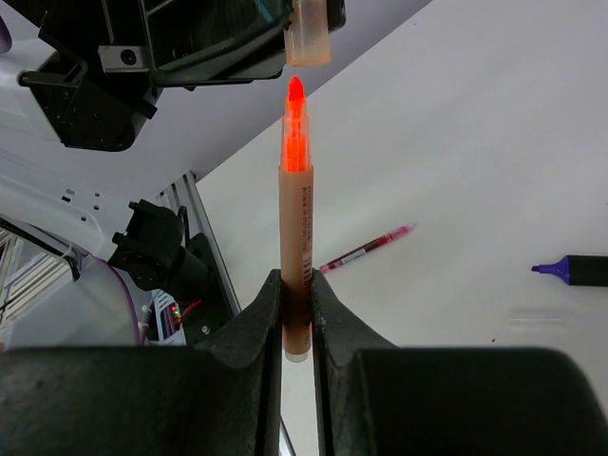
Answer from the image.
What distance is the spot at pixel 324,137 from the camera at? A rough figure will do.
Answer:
24 inches
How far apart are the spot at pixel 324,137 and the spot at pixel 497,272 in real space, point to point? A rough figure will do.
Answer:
14 inches
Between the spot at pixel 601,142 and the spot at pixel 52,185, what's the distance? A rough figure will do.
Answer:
22 inches
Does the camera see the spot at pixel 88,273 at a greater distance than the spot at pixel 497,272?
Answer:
Yes
